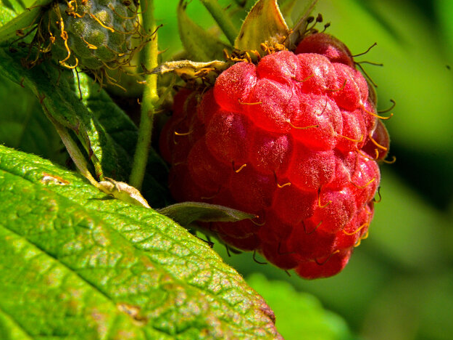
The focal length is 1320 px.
Input: Estimate the distance that separates the hairy stem near (147, 88) and the point at (84, 201).
Output: 0.013 m
Input: For this image, determine the depth of the point at (127, 254).
[A] 0.098 m
[B] 0.166 m
[C] 0.282 m
Output: A
Input: Quick one: depth of the hairy stem near (147, 88)?
[A] 0.111 m
[B] 0.063 m
Output: A
Input: I want to know how far the unripe green raspberry near (93, 24) is from the camera.
[A] 0.106 m
[B] 0.219 m
Output: A
